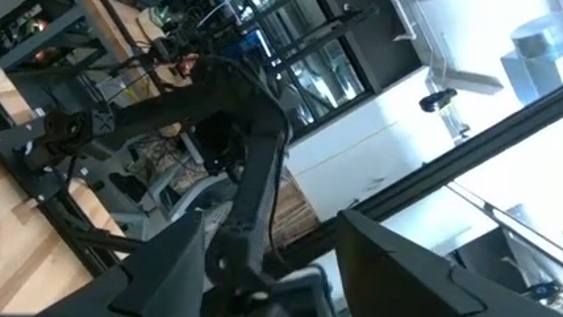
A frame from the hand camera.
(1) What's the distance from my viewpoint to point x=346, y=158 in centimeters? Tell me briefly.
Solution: Point x=346, y=158 lies at roughly 463.9 centimeters from the camera.
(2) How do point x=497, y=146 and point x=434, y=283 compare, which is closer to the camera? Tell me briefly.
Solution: Depth-wise, of point x=497, y=146 and point x=434, y=283, the nearer is point x=434, y=283.
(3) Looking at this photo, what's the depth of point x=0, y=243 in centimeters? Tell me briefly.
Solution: The camera is separated from point x=0, y=243 by 62.1 centimeters.
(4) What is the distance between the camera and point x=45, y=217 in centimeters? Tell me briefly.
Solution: Seen from the camera, point x=45, y=217 lies at a depth of 77.5 centimeters.
